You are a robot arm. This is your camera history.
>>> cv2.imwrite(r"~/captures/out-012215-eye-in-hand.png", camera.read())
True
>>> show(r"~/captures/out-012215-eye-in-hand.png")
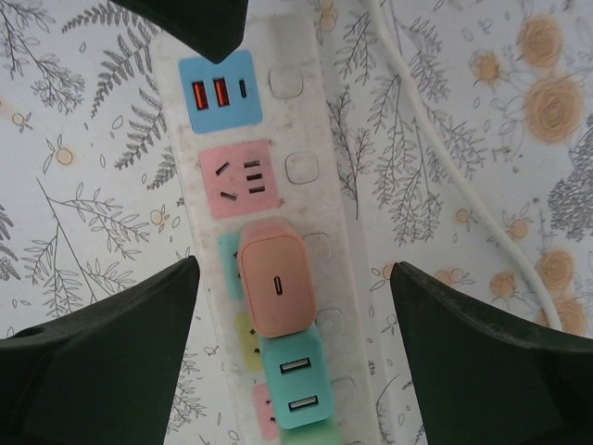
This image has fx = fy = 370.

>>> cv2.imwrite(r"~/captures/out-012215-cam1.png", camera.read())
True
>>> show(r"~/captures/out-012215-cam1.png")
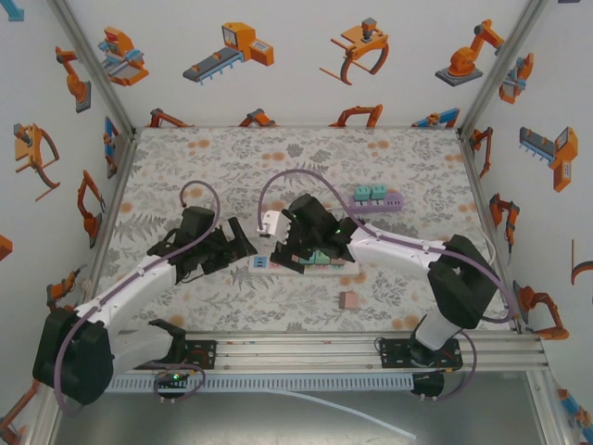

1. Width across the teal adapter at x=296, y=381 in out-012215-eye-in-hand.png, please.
I'd estimate 1.0 in.
